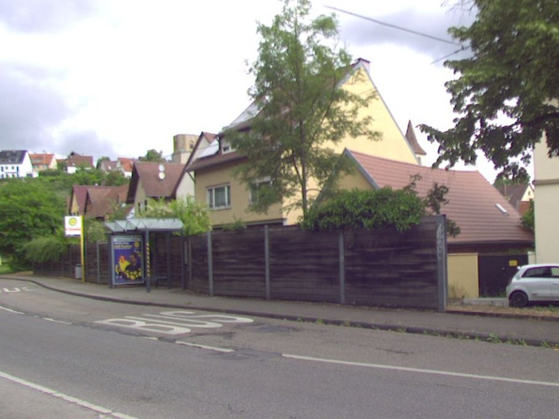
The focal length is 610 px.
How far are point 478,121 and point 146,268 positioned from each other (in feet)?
43.3

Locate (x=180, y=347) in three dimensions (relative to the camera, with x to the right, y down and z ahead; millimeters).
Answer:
(-1754, 2392, 11048)

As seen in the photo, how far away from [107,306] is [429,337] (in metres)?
12.9

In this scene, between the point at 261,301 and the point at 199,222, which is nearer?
the point at 261,301

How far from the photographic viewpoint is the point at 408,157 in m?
40.7

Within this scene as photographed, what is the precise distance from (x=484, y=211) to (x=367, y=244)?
21.6 m

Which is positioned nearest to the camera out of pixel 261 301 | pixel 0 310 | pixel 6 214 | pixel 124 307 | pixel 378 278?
pixel 378 278

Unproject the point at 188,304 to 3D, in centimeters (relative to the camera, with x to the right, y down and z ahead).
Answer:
(-250, 259, 1736)

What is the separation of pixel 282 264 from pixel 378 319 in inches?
201

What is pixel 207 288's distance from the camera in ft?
66.8

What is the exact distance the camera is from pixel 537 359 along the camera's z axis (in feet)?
26.4

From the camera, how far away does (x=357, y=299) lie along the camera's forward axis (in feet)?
48.6

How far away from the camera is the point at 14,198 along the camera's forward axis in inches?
2003

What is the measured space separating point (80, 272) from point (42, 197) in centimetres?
2134

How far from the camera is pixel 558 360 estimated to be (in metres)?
7.89

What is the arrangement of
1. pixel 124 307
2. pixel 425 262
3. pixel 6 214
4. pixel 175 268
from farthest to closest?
1. pixel 6 214
2. pixel 175 268
3. pixel 124 307
4. pixel 425 262

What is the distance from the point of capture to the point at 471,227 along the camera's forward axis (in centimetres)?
3063

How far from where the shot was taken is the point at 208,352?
10.4 m

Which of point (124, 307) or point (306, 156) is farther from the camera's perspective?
point (124, 307)

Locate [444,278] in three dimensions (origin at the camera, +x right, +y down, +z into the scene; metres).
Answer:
(3.55, 1.45, 12.88)

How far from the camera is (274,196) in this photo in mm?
16924

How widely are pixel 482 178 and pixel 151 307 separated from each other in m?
26.3

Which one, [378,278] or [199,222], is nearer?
[378,278]
